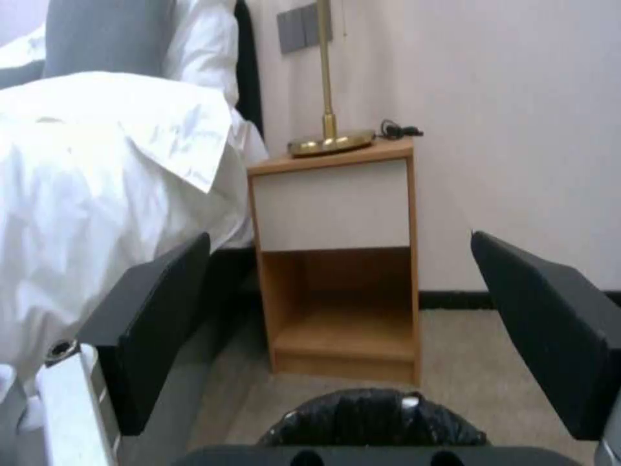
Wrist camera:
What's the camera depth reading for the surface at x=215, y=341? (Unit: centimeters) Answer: 99.2
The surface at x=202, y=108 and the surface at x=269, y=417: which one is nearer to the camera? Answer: surface at x=202, y=108
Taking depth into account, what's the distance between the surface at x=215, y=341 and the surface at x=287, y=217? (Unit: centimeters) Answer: 43.2
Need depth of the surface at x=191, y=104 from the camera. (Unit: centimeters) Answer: 52.8
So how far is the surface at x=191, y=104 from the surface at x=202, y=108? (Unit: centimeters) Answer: 2.0
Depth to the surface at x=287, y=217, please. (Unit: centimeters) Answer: 77.7
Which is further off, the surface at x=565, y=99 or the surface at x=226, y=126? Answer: surface at x=565, y=99
